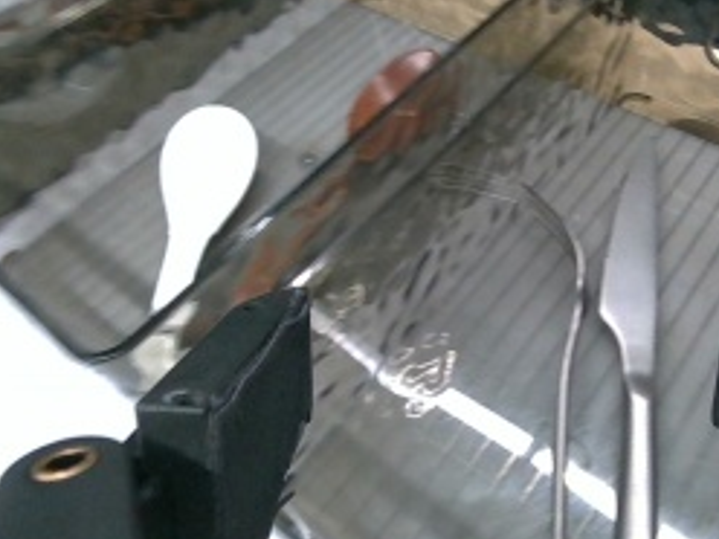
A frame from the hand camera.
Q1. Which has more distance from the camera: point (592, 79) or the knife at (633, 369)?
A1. Probably point (592, 79).

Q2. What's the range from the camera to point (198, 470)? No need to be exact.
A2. 7cm, roughly.

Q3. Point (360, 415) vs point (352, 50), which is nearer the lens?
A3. Point (360, 415) is closer to the camera.

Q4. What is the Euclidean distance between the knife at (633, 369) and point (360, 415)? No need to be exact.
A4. That's roughly 10cm.

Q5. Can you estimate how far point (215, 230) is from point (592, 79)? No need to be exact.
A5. approx 18cm

